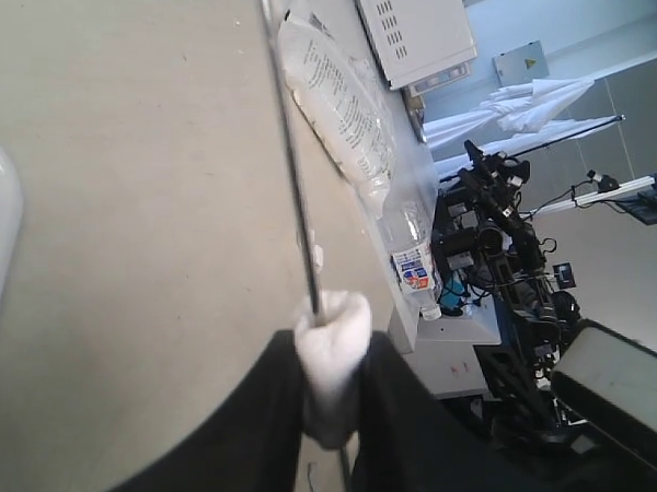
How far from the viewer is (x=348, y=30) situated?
1.172 meters

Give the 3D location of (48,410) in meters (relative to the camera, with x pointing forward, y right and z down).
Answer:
(0.225, -0.114, 0.067)

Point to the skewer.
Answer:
(291, 150)

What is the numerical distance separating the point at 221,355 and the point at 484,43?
517.7cm

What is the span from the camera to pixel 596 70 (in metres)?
4.873

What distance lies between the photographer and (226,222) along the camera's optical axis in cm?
41.0

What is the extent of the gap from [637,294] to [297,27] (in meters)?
4.268

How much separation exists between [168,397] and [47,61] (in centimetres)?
19.0

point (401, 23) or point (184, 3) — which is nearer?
point (184, 3)

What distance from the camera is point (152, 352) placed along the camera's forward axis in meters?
0.292

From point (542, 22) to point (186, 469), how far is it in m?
5.471

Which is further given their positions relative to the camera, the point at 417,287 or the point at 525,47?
the point at 525,47

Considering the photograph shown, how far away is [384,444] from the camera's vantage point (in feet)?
0.270

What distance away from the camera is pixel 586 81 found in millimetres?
3363

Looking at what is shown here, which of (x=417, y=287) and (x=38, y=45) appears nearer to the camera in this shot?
(x=38, y=45)

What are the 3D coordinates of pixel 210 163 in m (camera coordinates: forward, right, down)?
(0.418, -0.092, -0.065)

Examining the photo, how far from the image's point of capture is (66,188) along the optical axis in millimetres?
270

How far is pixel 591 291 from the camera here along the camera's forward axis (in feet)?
13.988
